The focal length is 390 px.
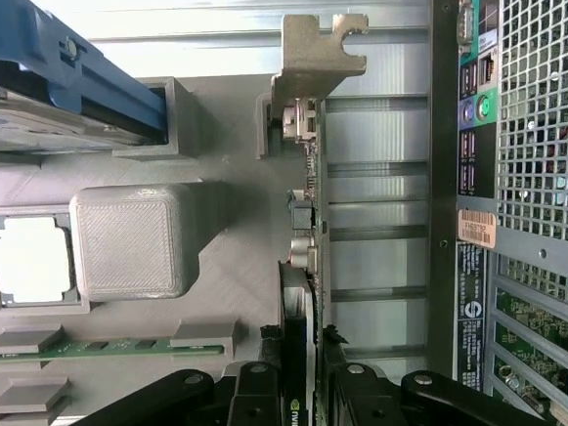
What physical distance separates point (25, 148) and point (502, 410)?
22.3cm

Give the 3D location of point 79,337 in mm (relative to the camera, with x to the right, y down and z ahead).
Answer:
(-129, 78, 238)

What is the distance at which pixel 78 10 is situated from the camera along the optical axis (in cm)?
22.9

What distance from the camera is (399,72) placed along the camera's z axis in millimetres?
234

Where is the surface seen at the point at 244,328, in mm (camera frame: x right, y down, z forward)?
(-25, 74, 243)

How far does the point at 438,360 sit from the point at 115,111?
0.23 meters

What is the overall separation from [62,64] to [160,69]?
14.0cm

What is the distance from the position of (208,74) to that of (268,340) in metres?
0.17

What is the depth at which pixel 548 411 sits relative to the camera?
237 mm

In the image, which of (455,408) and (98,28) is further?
(98,28)

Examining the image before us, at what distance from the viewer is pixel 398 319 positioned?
250 mm

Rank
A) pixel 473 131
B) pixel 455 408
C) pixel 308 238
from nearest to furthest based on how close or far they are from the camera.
pixel 455 408 → pixel 308 238 → pixel 473 131

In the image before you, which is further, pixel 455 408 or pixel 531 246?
pixel 531 246

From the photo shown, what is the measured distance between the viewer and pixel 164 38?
9.07 inches

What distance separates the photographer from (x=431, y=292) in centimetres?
23.4

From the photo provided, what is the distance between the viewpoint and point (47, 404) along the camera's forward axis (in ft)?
0.73

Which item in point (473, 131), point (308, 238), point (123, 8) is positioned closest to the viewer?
point (308, 238)

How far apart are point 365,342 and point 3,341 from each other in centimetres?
22.0

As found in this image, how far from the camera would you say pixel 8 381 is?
23.9 cm

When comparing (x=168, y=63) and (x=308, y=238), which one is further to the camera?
(x=168, y=63)

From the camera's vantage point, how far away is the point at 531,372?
23.0 cm

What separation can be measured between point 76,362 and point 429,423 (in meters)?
0.23

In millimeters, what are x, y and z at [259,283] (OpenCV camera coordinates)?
(-15, 45, 242)
